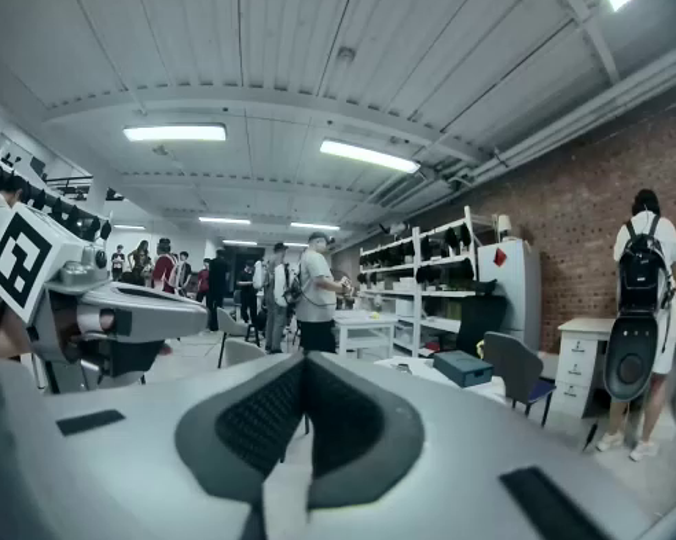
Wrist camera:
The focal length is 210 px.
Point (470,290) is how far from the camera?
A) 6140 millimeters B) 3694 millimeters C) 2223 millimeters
C
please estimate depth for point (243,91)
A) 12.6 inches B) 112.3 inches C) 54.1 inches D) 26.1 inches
C
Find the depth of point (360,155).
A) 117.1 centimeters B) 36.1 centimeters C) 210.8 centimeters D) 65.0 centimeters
C
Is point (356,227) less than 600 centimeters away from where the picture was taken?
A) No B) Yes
B
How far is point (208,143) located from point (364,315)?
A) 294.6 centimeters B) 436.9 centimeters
A
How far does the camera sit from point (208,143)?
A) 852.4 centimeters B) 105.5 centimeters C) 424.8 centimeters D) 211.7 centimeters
D
